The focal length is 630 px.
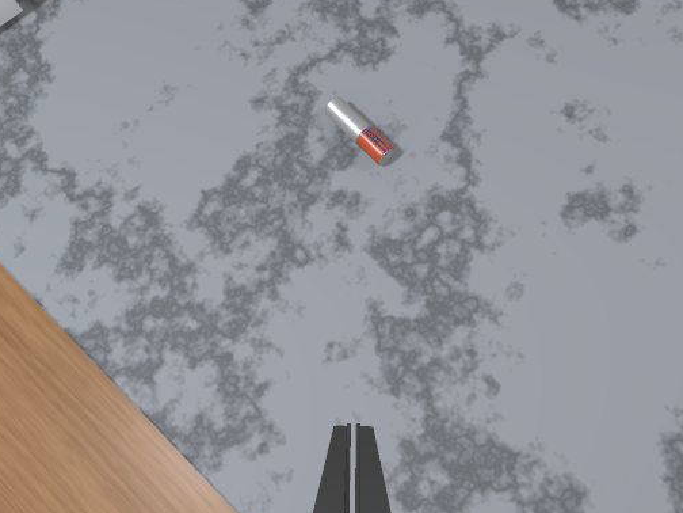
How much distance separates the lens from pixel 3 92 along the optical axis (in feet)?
1.45

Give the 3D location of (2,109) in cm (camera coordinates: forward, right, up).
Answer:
(43.9, -23.6, 10.2)

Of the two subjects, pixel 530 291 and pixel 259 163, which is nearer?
pixel 530 291

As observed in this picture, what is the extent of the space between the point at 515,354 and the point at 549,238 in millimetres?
73

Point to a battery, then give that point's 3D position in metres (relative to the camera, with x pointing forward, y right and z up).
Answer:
(359,130), at (0.389, 0.011, 0.078)

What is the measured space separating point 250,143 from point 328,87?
0.06m

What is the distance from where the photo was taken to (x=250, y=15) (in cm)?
43.6

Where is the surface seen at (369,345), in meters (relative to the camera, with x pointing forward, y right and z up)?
(0.369, 0.016, -0.053)

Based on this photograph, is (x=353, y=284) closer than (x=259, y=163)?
Yes

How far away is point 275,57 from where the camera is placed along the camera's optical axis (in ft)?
1.39

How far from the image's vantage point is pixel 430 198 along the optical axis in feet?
1.27

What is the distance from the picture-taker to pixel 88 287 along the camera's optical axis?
39.9cm

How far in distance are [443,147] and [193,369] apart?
0.679 feet

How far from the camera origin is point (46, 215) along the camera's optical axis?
415mm

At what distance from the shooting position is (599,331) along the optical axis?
0.36 meters

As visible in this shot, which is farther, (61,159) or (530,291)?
(61,159)

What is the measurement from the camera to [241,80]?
0.42m

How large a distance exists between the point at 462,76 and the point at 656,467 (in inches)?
10.16
